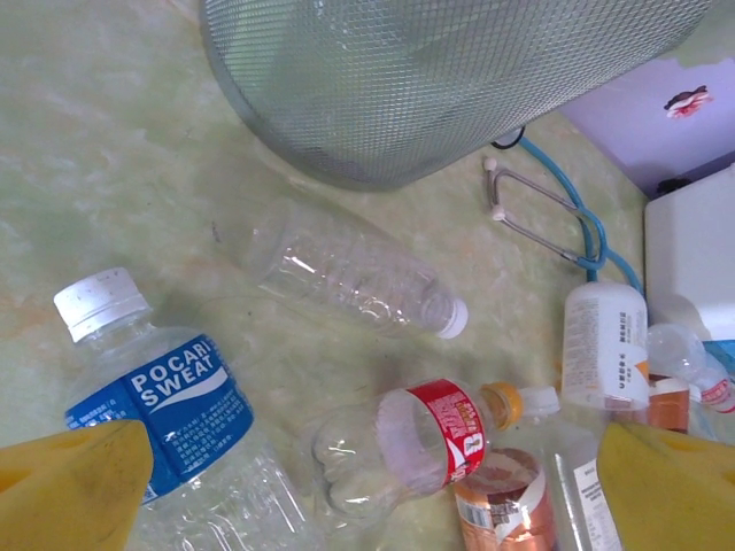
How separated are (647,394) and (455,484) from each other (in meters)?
0.192

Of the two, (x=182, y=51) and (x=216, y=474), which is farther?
(x=182, y=51)

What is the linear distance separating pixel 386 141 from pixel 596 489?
0.273 metres

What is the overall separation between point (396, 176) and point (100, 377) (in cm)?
20.8

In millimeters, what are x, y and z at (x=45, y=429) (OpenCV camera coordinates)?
(-141, 68, 196)

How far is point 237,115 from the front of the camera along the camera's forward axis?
0.288m

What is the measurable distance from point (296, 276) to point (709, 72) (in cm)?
51.0

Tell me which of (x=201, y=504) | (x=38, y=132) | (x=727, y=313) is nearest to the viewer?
(x=201, y=504)

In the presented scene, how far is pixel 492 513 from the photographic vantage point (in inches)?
10.39

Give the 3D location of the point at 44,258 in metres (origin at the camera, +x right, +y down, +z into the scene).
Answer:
(-0.153, -0.008, 0.211)

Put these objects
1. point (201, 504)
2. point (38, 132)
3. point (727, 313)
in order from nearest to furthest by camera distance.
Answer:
1. point (201, 504)
2. point (38, 132)
3. point (727, 313)

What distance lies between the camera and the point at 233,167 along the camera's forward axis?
0.910 feet

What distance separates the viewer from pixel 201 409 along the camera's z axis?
6.94 inches

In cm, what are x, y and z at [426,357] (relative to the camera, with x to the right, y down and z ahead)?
(4.3, 6.0, 32.8)

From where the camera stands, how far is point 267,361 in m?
0.260

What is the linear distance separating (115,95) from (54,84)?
2.8cm

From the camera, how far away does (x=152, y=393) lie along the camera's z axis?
16.7 cm

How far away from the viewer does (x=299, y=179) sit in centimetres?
30.3

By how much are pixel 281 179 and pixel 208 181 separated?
4.8cm

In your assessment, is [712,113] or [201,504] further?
[712,113]

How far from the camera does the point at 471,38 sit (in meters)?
0.188

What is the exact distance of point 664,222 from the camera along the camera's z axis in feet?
1.833

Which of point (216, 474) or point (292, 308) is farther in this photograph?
point (292, 308)
